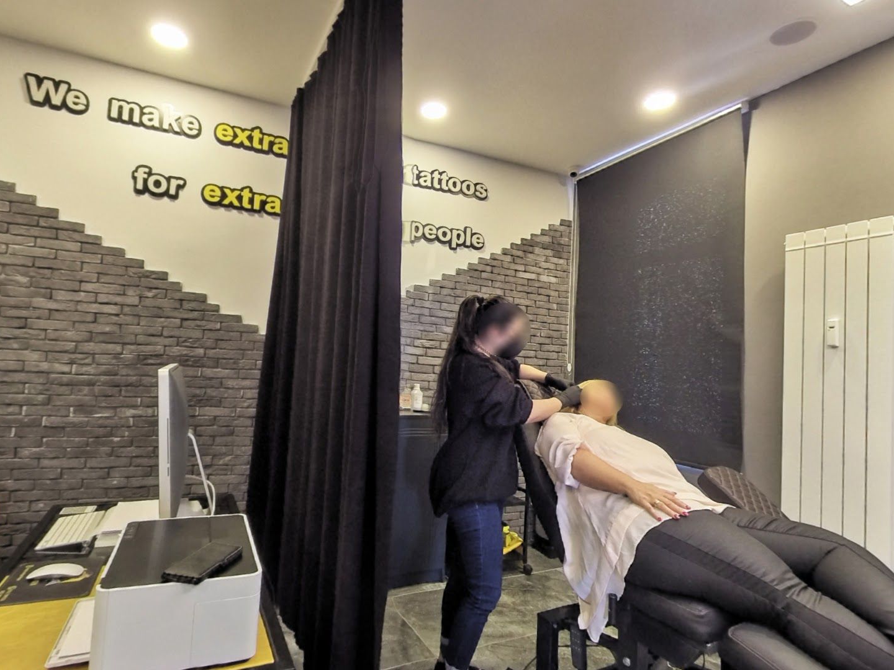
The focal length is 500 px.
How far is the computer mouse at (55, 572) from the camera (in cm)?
140.8
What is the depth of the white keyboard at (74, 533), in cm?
173.5
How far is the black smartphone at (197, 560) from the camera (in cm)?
102.1
